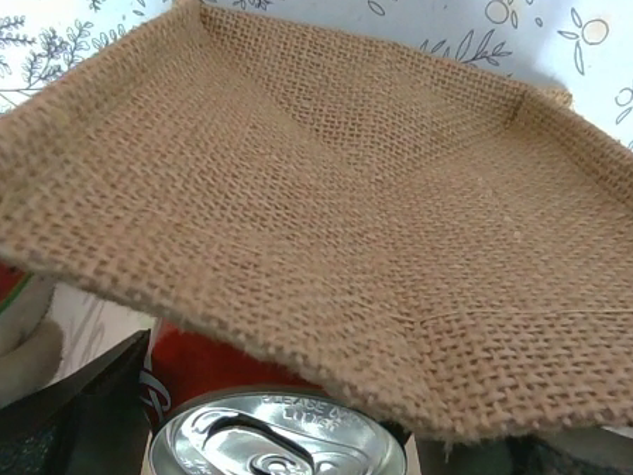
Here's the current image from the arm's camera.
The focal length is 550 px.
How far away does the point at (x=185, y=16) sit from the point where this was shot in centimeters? Close to 16.0 centimetres.
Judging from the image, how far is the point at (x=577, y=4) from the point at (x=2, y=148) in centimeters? Roughly 18.5 centimetres.
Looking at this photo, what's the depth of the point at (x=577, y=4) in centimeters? It's 18.9 centimetres away.
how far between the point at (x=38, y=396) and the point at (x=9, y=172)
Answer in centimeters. I'd say 4.3 centimetres.
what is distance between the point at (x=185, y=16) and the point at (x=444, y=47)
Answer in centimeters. roughly 8.9 centimetres
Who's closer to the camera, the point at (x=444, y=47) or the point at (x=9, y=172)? The point at (x=9, y=172) is closer.
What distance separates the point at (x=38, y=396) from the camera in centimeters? Close to 9.1 centimetres.
